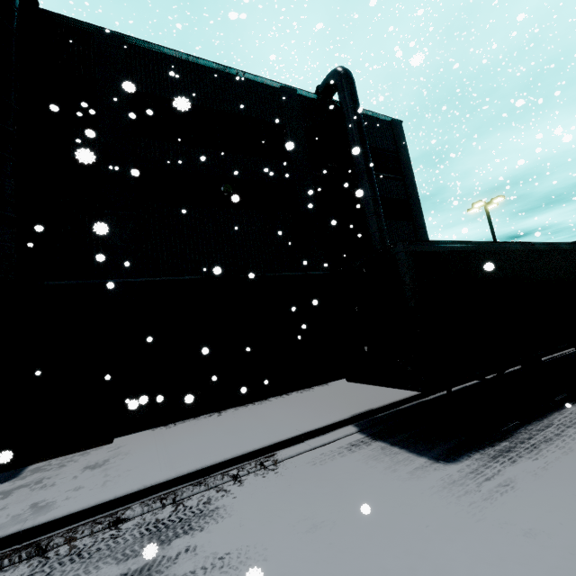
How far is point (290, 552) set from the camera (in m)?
3.47

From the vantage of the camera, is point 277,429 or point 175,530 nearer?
point 175,530

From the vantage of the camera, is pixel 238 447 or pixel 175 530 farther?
pixel 238 447

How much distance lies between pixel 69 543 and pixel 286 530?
10.9 ft

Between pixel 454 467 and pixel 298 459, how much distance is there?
287 cm

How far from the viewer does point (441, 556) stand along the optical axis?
3092mm

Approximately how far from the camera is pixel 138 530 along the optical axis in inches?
172

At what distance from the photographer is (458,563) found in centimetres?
298

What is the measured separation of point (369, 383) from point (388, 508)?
2704 mm

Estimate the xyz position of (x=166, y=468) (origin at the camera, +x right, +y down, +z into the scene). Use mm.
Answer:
(-2469, 3681, 5875)

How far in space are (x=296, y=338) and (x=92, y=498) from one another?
847cm

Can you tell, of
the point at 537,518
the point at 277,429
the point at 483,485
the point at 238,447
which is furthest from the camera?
the point at 277,429

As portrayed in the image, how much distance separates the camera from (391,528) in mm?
3617

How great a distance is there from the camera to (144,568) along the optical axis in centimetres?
355

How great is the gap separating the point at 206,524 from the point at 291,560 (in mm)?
1567

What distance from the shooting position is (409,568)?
3.01 meters

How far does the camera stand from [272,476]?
5.43 metres

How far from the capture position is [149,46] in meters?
12.0

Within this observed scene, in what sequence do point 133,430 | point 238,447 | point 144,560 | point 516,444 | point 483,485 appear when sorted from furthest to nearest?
point 133,430 > point 238,447 > point 516,444 > point 483,485 > point 144,560

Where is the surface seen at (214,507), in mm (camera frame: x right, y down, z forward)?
(-1193, 3564, 4684)

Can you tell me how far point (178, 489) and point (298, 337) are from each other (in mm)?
7712

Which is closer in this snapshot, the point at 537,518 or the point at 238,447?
the point at 537,518

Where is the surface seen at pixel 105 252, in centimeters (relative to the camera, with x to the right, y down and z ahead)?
(-612, -119, 966)
